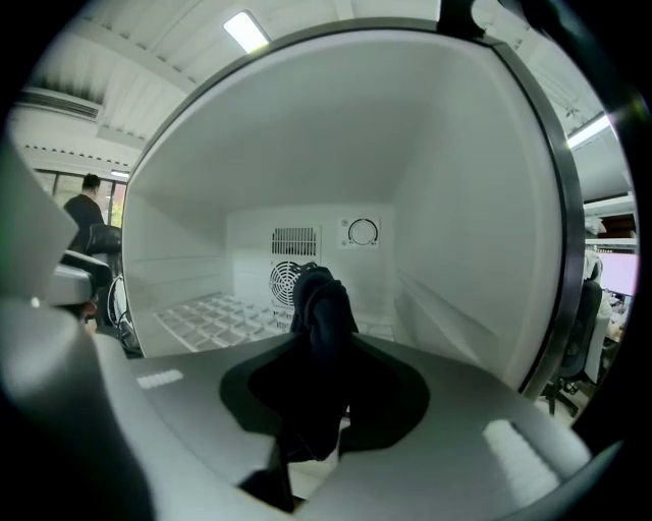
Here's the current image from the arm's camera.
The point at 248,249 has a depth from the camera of 295 millimeters.
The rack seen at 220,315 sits 208 millimeters from the camera.
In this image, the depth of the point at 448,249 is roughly 69 millimeters.
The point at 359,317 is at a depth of 236 millimeters.
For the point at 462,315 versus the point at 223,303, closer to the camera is the point at 462,315.
